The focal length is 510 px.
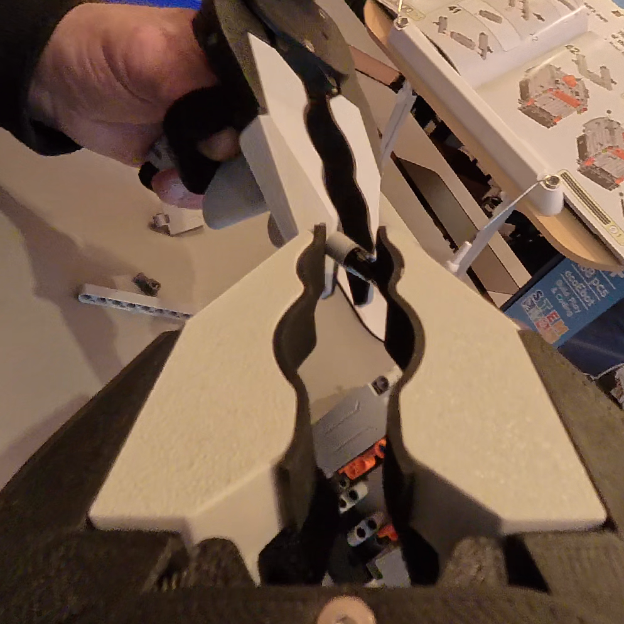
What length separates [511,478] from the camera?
6.8cm

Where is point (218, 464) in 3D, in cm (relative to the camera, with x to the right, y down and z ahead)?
(-1.2, 2.1, 7.2)

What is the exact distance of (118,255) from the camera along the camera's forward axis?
0.33m

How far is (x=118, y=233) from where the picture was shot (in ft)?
1.11

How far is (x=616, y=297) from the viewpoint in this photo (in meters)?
0.39

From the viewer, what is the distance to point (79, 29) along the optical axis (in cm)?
22.3

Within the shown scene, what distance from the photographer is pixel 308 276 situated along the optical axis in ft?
0.38

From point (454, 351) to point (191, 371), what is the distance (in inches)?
1.78

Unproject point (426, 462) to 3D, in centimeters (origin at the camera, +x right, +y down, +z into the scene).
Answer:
(1.6, 2.1, 7.1)

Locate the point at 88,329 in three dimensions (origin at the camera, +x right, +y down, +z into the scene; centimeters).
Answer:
(-11.8, 0.8, 28.3)

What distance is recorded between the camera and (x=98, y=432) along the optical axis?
0.08 m

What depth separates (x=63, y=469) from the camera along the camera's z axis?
7.3cm

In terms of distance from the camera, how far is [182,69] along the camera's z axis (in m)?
0.21
